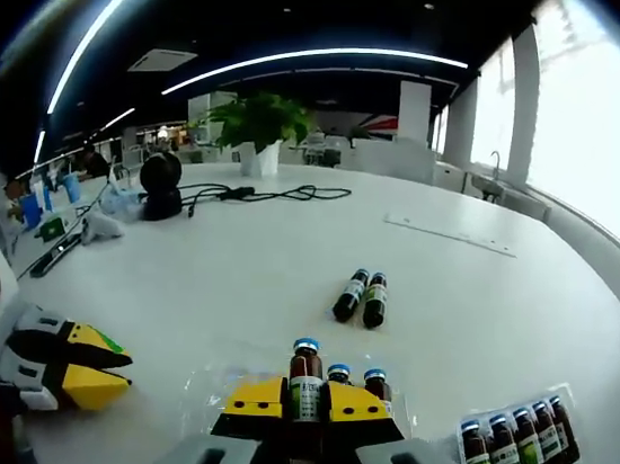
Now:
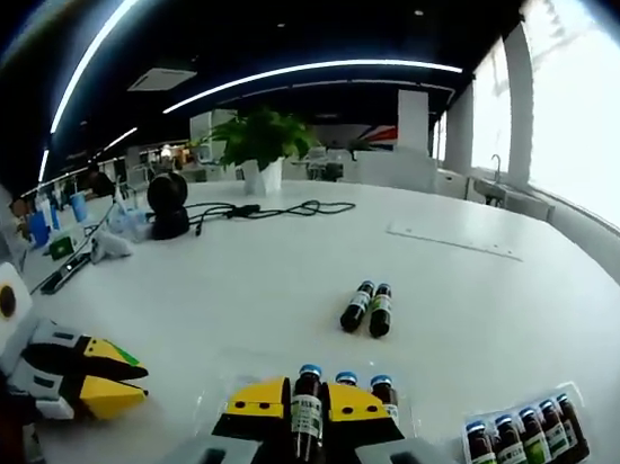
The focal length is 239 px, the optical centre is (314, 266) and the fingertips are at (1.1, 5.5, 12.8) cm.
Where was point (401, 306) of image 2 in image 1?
[396, 296]
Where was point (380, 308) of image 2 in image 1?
[374, 298]
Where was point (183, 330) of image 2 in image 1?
[171, 316]
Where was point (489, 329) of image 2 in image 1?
[484, 325]
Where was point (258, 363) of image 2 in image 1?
[249, 353]
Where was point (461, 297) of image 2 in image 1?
[457, 291]
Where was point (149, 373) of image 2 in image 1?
[133, 361]
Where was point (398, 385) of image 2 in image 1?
[392, 380]
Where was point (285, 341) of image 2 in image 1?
[277, 331]
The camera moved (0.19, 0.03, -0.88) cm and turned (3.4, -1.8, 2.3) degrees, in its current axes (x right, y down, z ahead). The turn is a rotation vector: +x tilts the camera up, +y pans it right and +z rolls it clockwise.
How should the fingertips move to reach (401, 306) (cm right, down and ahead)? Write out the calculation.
Match in image 1: (396, 296)
Lens distortion: small
Corrected for the turn = (396, 296) rotated by (-3.4, 1.8, -2.3) degrees = (407, 307)
Shift in x = 407 - 401 = 6 px, too small to triangulate
Estimated depth ≈ 24.6 cm
Right of the camera ≈ 9.5 cm
Down from the camera ≈ 4.3 cm
From the fingertips = (right, down, depth) - fingertips = (9.5, 4.3, 24.6) - (1.1, 5.5, 12.8) = (8.4, -1.2, 11.8) cm
Between the fingers? no
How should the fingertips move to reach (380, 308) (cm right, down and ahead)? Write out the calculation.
Match in image 1: (374, 298)
Lens distortion: small
Corrected for the turn = (374, 298) rotated by (-3.4, 1.8, -2.3) degrees = (384, 310)
Shift in x = 384 - 380 = 4 px, too small to triangulate
Estimated depth ≈ 21.8 cm
Right of the camera ≈ 6.2 cm
Down from the camera ≈ 3.9 cm
From the fingertips = (right, down, depth) - fingertips = (6.2, 3.9, 21.8) - (1.1, 5.5, 12.8) = (5.1, -1.6, 9.0) cm
Between the fingers? no
